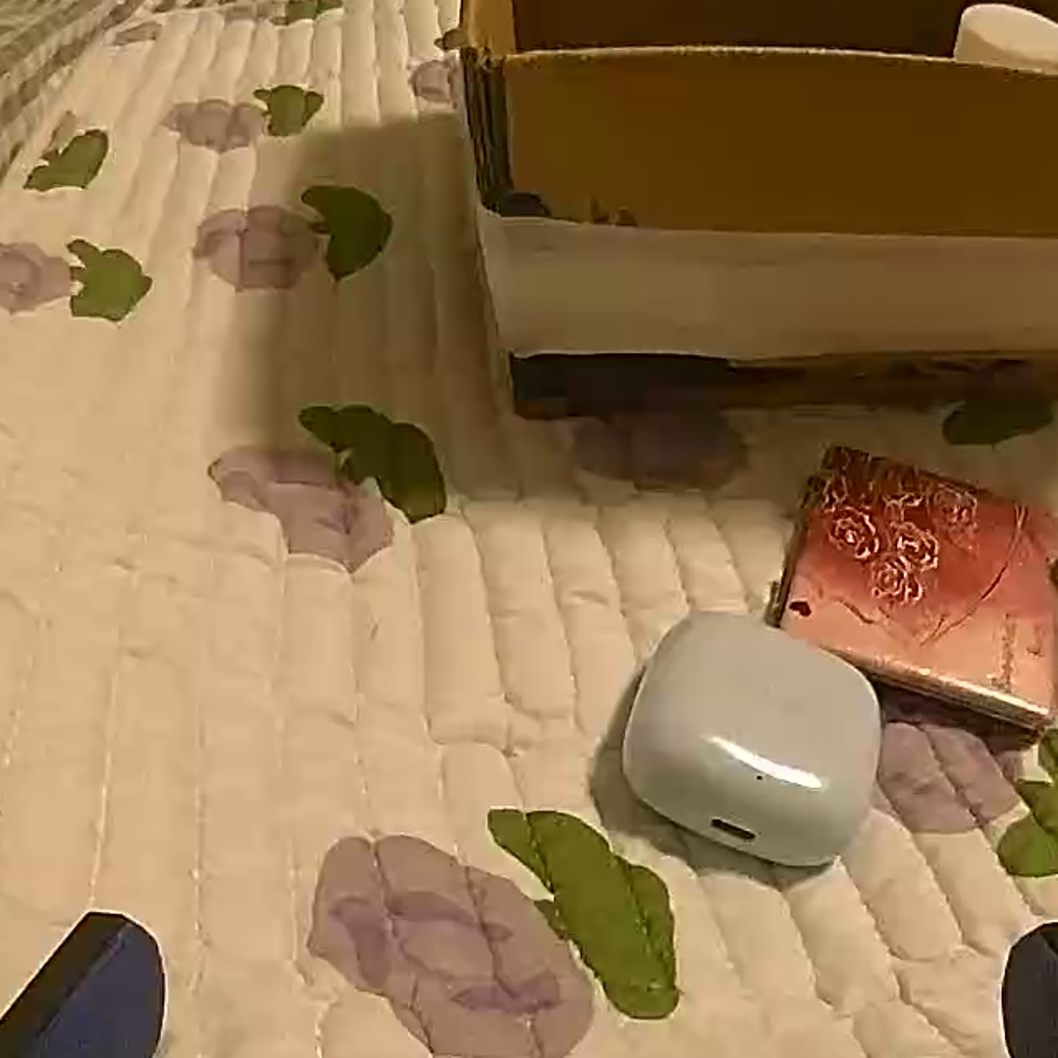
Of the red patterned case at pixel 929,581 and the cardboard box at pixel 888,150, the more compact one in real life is the red patterned case.
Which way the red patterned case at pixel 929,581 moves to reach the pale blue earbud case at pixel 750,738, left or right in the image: left.
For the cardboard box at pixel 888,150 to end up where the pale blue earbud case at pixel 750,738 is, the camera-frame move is 3.6 cm left, 12.6 cm down and 1.4 cm back.
